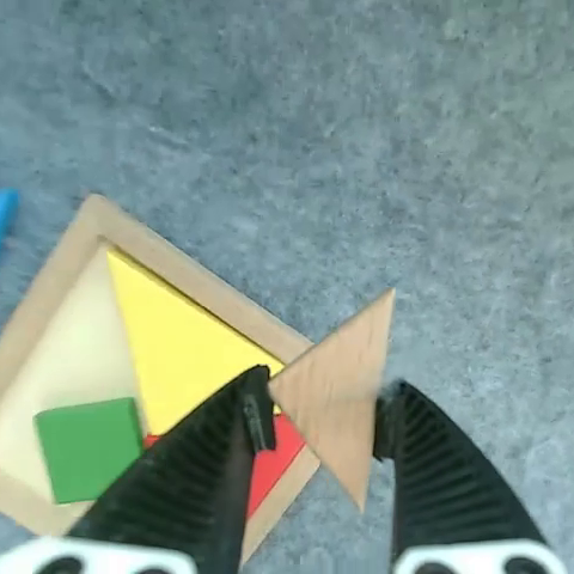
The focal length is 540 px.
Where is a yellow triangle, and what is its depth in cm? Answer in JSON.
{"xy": [190, 353], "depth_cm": 19.3}
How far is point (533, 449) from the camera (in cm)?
20.6
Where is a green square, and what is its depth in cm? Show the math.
Position in the image: (92, 439)
Endpoints: (46, 459), (140, 440)
Apparent size = √((140 − 46)² + (459 − 440)²) = 96 px
Physical size ≈ 3.6 cm
Depth = focal length × physical size ÷ apparent size = 540 × 3.6 ÷ 96 = 20.2 cm
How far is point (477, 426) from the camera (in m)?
0.205
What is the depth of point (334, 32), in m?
0.182
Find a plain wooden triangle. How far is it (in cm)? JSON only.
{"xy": [328, 388], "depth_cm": 11.3}
